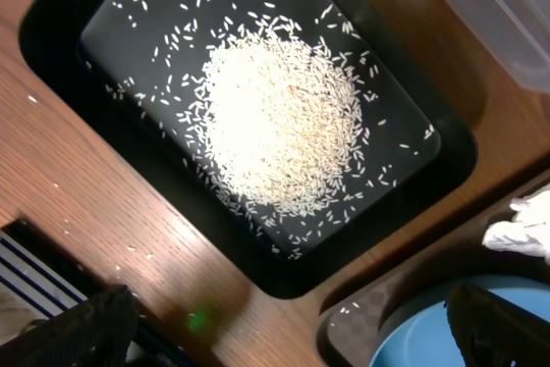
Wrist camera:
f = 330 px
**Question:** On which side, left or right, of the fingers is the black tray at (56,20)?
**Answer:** left

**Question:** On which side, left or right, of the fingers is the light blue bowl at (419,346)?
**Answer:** right

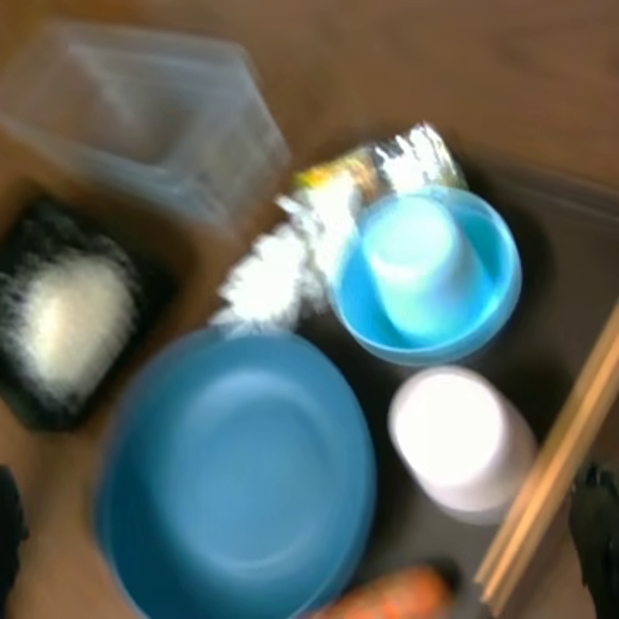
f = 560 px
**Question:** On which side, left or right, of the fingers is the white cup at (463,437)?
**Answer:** right

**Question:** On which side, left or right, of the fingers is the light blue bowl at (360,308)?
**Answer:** right

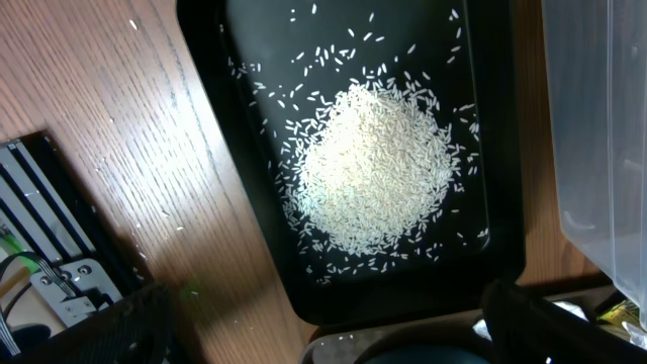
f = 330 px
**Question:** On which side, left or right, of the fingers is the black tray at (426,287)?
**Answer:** right

